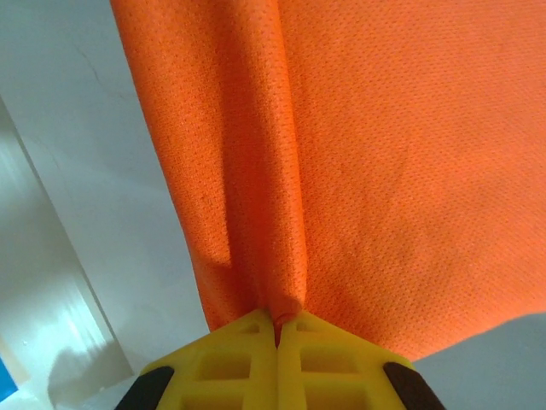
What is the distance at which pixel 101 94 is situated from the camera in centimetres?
34.4

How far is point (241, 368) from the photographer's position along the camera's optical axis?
0.072m

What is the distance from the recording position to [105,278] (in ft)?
1.576

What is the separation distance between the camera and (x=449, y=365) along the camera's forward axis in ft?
0.785

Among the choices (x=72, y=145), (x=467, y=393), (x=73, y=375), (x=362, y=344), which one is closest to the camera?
(x=362, y=344)

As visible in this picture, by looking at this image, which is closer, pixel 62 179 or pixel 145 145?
pixel 145 145

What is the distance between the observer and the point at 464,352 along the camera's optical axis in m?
0.230

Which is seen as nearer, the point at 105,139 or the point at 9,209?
the point at 105,139

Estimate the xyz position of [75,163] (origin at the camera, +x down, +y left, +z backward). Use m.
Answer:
(-0.052, 0.249, -0.419)

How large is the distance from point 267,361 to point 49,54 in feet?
1.448

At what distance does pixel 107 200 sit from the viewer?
406 millimetres

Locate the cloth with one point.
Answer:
[358, 154]

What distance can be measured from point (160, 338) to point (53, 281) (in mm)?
195

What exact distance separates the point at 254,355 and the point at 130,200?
352mm

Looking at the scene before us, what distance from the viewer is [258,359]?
6.6cm

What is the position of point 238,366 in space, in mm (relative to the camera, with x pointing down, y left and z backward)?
(35, 8, -72)

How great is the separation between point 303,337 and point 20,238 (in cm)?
54.7

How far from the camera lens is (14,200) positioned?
1.567 feet
